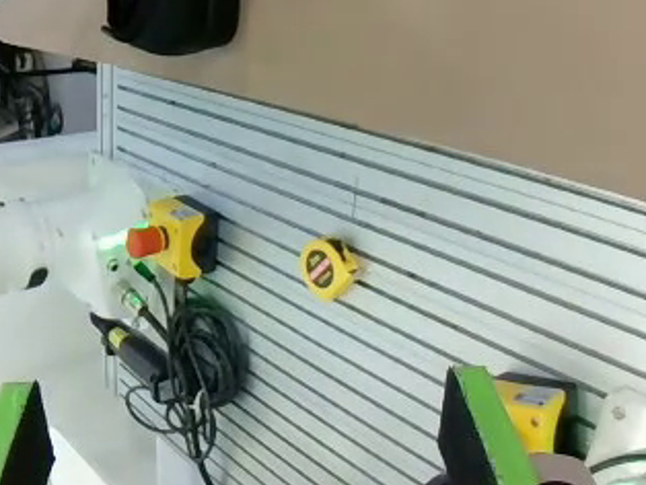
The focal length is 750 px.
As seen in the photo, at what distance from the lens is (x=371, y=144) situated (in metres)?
0.697

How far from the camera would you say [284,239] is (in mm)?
815

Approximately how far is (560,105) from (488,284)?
25.9 cm

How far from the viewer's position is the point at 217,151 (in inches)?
34.42

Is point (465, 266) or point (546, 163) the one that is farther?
point (465, 266)

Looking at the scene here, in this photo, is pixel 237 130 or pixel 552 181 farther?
pixel 237 130

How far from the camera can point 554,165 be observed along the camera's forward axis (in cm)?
40.8

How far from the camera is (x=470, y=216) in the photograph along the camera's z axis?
632 millimetres

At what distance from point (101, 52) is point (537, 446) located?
1.870ft

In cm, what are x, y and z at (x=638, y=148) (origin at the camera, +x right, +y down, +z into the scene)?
(16.7, -4.6, 36.9)

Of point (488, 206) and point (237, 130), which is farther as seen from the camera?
point (237, 130)

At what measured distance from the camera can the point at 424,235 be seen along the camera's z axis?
26.45 inches

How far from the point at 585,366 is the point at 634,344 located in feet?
0.163

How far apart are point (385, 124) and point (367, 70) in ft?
0.126

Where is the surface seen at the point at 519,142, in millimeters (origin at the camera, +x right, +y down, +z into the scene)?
(115, -56, 422)

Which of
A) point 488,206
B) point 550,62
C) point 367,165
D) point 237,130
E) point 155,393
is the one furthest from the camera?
point 155,393

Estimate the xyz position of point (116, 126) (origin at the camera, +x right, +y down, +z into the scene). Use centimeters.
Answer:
(-29.5, -16.5, 103.4)

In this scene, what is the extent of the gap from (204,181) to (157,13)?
0.388m

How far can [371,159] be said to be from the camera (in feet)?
2.297

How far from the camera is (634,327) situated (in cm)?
53.6

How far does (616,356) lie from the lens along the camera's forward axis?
1.809ft

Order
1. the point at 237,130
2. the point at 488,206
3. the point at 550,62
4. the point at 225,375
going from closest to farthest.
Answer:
the point at 550,62, the point at 488,206, the point at 237,130, the point at 225,375

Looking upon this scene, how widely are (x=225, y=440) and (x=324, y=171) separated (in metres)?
0.442
